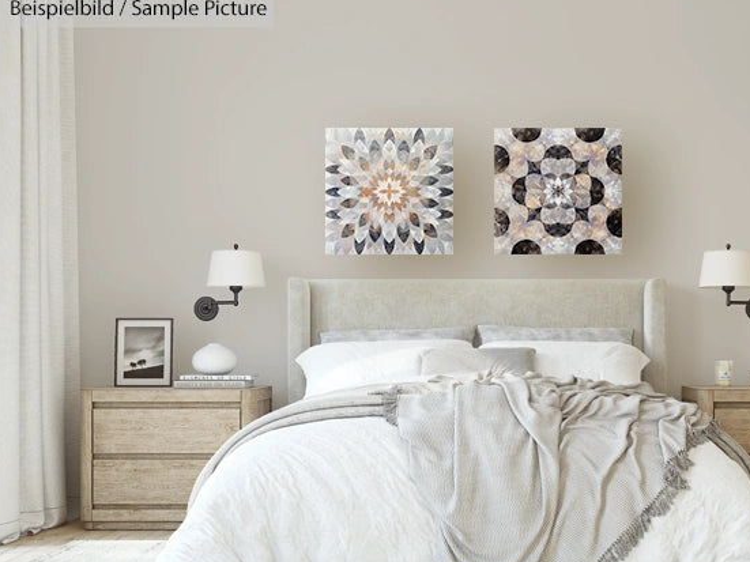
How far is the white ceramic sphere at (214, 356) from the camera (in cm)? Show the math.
Edge pixels: (191, 358), (237, 358)
Physical size ≈ 22.0 cm
Size in pixels = 237 − 191 = 46 px
Focal length ≈ 960 px
Depth = focal length × physical size ÷ size in pixels = 960 × 22.0 ÷ 46 = 459.1 cm
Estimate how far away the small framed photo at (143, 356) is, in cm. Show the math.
Edge pixels: (143, 318), (143, 386)
Physical size ≈ 33.6 cm
Size in pixels = 386 − 318 = 68 px
Depth = focal length × physical size ÷ size in pixels = 960 × 33.6 ÷ 68 = 474.4 cm
